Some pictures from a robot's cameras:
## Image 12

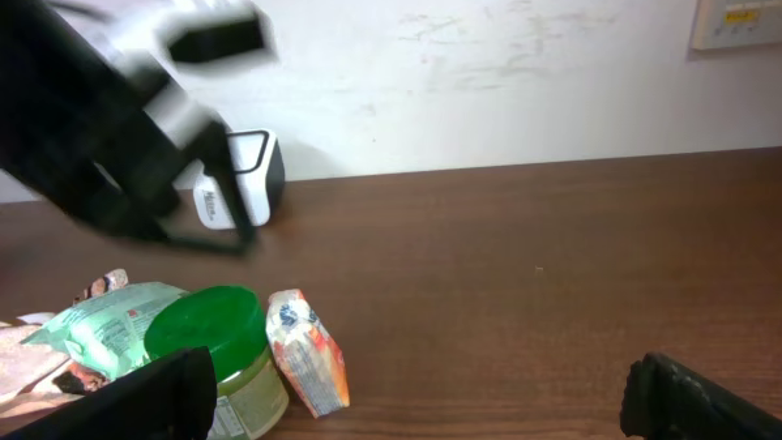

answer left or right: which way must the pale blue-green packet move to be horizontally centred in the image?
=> Right.
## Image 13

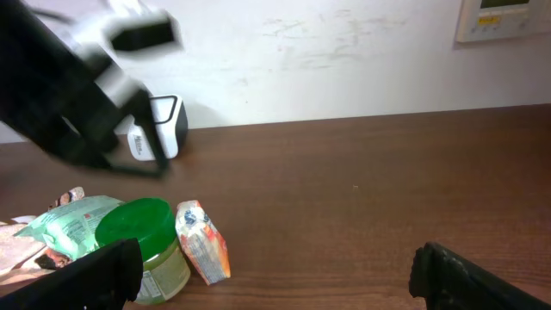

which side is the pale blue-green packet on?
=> Left.
